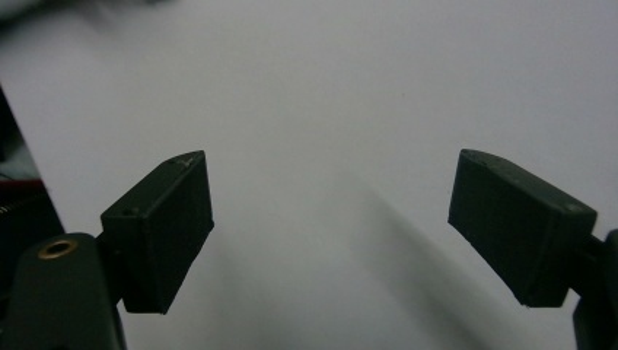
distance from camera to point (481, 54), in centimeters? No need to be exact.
17cm.
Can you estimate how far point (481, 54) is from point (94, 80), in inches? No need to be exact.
10in.
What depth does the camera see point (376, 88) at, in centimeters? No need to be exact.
17cm.
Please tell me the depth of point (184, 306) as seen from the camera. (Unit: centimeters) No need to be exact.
15cm.
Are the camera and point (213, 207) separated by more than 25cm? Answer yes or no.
No.
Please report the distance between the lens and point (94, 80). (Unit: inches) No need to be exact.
9in.
